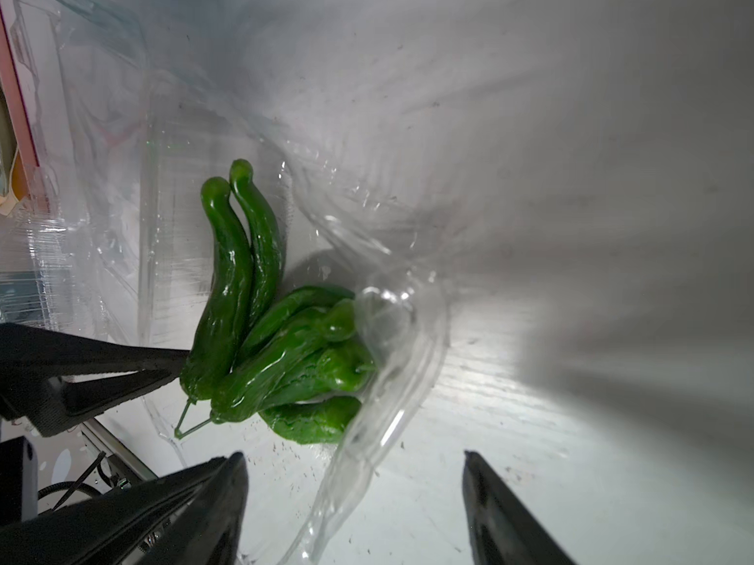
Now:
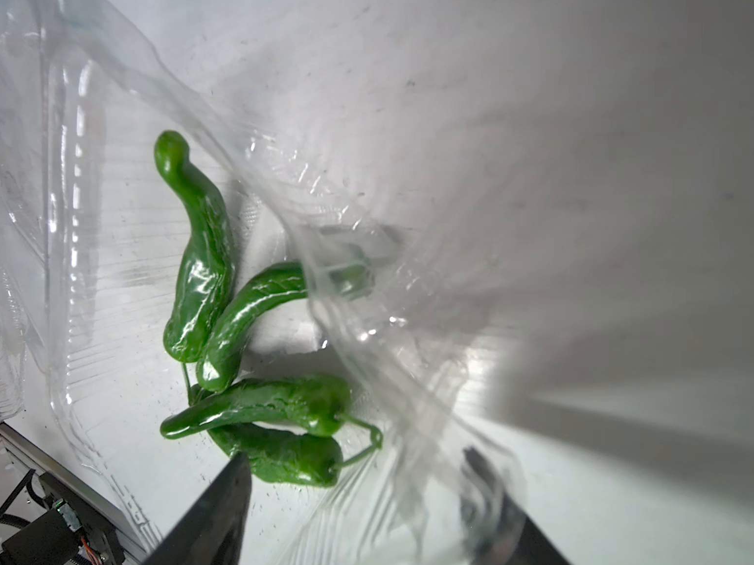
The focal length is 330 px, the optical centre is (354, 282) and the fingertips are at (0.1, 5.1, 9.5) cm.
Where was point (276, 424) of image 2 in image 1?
[313, 401]
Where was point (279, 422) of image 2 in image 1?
[316, 399]
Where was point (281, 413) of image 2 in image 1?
[312, 383]
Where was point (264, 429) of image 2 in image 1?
[303, 404]
